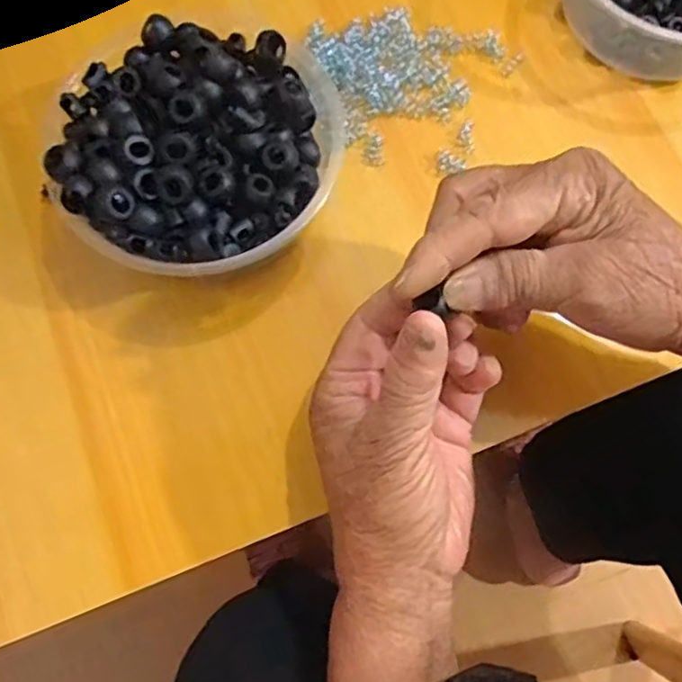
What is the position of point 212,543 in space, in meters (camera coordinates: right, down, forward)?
(-0.062, 0.098, 0.308)

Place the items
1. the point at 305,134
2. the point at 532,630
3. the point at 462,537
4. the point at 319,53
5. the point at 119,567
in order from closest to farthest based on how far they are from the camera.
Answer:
the point at 462,537, the point at 119,567, the point at 305,134, the point at 319,53, the point at 532,630

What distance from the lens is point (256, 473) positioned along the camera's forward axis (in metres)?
0.318

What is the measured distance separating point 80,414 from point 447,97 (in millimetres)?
271

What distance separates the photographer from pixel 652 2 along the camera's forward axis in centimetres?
37.9

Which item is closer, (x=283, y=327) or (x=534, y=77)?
(x=283, y=327)

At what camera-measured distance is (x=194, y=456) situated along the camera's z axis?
32.1cm

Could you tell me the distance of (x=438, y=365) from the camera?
24.3 cm

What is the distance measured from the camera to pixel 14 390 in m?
0.330

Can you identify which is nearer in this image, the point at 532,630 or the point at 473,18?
the point at 473,18

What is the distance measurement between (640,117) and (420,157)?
132 mm

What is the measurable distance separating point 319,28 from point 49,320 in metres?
0.233

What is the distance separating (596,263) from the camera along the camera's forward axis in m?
0.232

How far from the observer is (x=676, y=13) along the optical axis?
0.377 m

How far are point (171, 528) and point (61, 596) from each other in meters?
0.059

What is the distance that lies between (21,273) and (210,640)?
0.226 metres

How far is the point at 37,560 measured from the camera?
0.307 m

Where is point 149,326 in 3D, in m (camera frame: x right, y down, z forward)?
(-0.102, -0.008, 0.338)

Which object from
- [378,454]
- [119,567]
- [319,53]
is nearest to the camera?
[378,454]

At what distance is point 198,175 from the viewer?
0.299 meters

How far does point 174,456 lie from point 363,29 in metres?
0.271

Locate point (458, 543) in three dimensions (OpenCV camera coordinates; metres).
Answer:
(0.050, 0.086, 0.270)

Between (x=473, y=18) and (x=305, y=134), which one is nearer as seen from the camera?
(x=305, y=134)
